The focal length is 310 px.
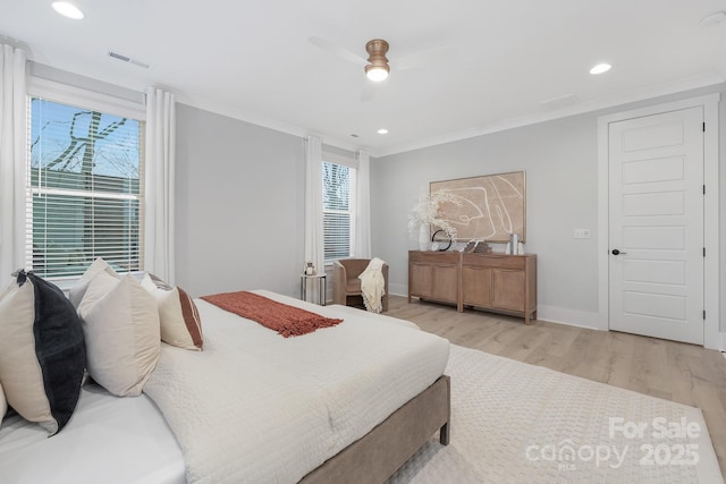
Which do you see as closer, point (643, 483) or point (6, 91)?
point (643, 483)

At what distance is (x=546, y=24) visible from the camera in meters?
2.29

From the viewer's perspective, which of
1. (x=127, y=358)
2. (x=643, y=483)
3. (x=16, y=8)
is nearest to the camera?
(x=127, y=358)

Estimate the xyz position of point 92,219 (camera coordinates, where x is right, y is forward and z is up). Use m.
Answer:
(-2.60, 2.98, 0.22)

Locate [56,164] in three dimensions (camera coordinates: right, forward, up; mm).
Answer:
(-2761, 2795, 694)

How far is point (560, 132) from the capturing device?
12.9ft

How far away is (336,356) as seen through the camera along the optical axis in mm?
1421

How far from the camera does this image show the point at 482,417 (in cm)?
196

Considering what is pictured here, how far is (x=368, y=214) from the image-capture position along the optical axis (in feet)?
18.2

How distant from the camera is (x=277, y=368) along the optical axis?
4.20 ft

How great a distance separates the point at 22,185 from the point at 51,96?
84 cm

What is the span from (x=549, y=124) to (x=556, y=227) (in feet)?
4.39

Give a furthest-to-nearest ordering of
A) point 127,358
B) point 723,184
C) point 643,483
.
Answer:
point 723,184 → point 643,483 → point 127,358

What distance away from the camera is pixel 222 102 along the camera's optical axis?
3.71 meters

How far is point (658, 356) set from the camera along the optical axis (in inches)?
115

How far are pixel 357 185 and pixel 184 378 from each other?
15.3 feet

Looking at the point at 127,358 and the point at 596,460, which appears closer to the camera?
the point at 127,358

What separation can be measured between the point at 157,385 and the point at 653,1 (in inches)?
140

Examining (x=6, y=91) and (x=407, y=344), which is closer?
(x=407, y=344)

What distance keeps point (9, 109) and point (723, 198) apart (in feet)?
20.9

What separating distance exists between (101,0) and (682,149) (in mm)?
5232

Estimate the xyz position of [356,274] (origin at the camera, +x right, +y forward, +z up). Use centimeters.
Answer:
(-10, 496, -53)

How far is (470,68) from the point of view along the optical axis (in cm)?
291
